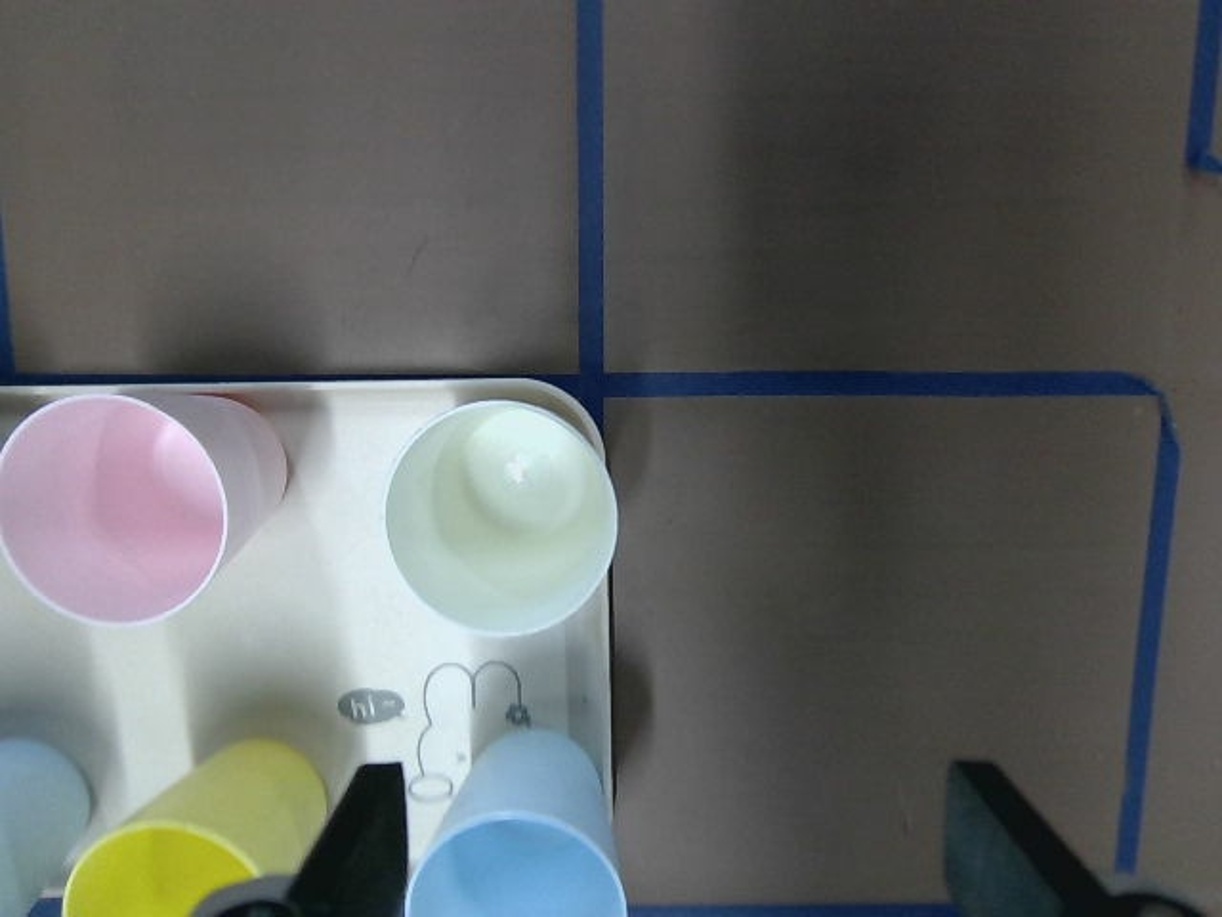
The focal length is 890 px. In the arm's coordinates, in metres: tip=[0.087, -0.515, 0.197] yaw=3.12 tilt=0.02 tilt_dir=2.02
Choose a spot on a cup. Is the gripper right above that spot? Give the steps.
Cup: pixel (499, 495)
Spot straight below the gripper: (644, 532)
Error right in the image ≈ -0.060 m
Error up in the image ≈ 0.018 m
Image right, in the arm's axes = (cos(yaw), sin(yaw)) = (cos(3.12), sin(3.12)) = (-1.000, 0.022)
Image up, in the arm's axes = (-sin(yaw), cos(yaw)) = (-0.022, -1.000)
Move = error right × image right + error up × image up = -0.060 × (-1.000, 0.022) + 0.018 × (-0.022, -1.000) = (0.060, -0.019) m
Target = tip + move = (0.087, -0.515) + (0.060, -0.019) = (0.147, -0.534) m
Distance to move = √(0.060² + (-0.019)²) = 0.063 m
Lined up (within 0.02 m)? 0.063 ≥ 0.02, so no
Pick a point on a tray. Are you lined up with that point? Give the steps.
Tray: pixel (308, 648)
Spot straight below the gripper: (644, 532)
Error right in the image ≈ -0.145 m
Error up in the image ≈ -0.047 m
Image right, in the arm's axes = (cos(yaw), sin(yaw)) = (cos(3.12), sin(3.12)) = (-1.000, 0.022)
Image up, in the arm's axes = (-sin(yaw), cos(yaw)) = (-0.022, -1.000)
Move = error right × image right + error up × image up = -0.145 × (-1.000, 0.022) + (-0.047) × (-0.022, -1.000) = (0.146, 0.044) m
Target = tip + move = (0.087, -0.515) + (0.146, 0.044) = (0.233, -0.471) m
Distance to move = √(0.146² + 0.044²) = 0.152 m
Lined up (within 0.02 m)? 0.152 ≥ 0.02, so no
